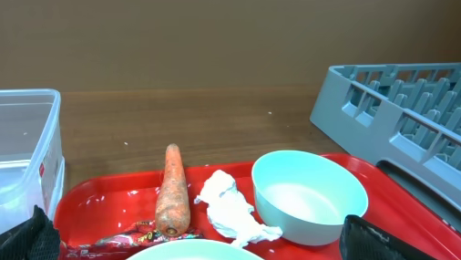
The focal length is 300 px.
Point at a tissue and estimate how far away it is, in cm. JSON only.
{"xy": [231, 220], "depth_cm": 28.7}
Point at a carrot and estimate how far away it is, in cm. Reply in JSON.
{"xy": [173, 211], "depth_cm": 28.4}
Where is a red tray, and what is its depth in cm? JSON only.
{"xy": [110, 202], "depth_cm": 33.1}
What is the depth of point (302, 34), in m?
0.645
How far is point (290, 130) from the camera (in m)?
0.511
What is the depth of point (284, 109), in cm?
58.1
